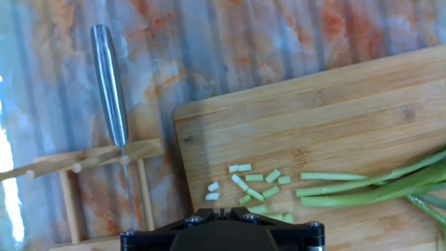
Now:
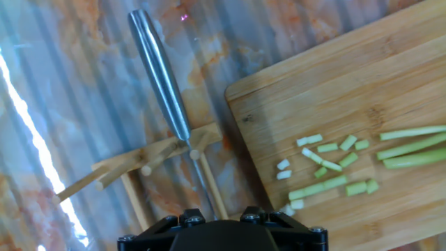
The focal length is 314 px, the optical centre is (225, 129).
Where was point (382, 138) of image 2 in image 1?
[302, 177]
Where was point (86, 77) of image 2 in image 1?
[48, 75]
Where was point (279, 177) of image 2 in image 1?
[207, 198]
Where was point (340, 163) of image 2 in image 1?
[263, 193]
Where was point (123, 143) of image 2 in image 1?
[69, 143]
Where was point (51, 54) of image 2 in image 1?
[20, 49]
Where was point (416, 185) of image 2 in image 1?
[328, 225]
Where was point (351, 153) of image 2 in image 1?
[274, 186]
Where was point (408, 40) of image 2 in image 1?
[336, 96]
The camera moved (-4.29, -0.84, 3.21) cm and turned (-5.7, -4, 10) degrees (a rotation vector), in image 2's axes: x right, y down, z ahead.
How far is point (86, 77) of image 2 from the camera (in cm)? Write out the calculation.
In image 1: (48, 75)
Lens distortion: small
Corrected for the turn = (48, 75) rotated by (5.7, 4, -10) degrees = (64, 74)
Disparity in x = 64 − 86 = -22 px
Pixels from centre = 64 − 225 = -161 px
Depth = (focal length × move right − pixels from centre × move ahead) / disparity = (314 × (-4.29) − (-161) × 3.21) / (-22) = (-1347.06 − (-516.81)) / (-22) = -830.25 / (-22) = 37.7 cm
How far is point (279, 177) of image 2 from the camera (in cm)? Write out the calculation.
In image 1: (207, 198)
Lens distortion: small
Corrected for the turn = (207, 198) rotated by (5.7, 4, -10) degrees = (238, 166)
Disparity in x = 238 − 279 = -41 px
Pixels from centre = 238 − 225 = 13 px
Depth = (focal length × move right − pixels from centre × move ahead) / disparity = (314 × (-4.29) − 13 × 3.21) / (-41) = (-1347.06 − 41.73) / (-41) = -1388.79 / (-41) = 33.9 cm
